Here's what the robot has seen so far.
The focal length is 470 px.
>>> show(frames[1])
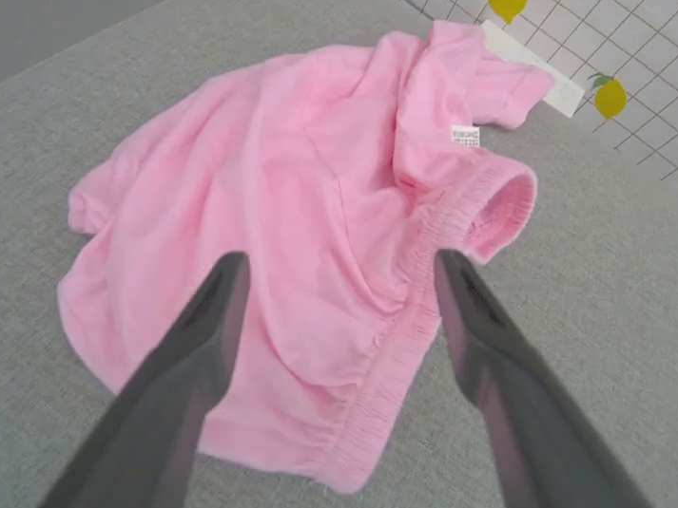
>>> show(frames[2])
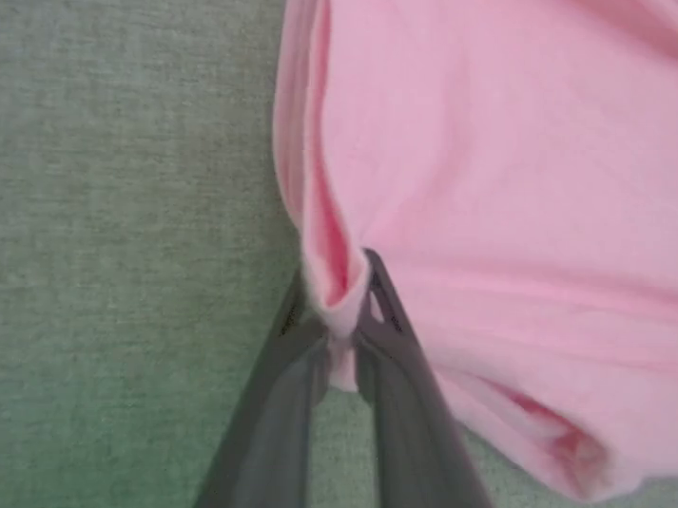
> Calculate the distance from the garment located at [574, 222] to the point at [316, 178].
Somewhere around 3.0in.
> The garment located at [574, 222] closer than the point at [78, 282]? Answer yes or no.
no
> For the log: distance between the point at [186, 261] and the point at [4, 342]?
They're about 1.5in apart.
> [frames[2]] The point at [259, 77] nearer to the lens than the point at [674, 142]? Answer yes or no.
yes
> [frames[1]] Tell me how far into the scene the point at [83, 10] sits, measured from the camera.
Approximately 27.2in.
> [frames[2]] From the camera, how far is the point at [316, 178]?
Around 4.2in.
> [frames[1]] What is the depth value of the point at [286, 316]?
7.3in.
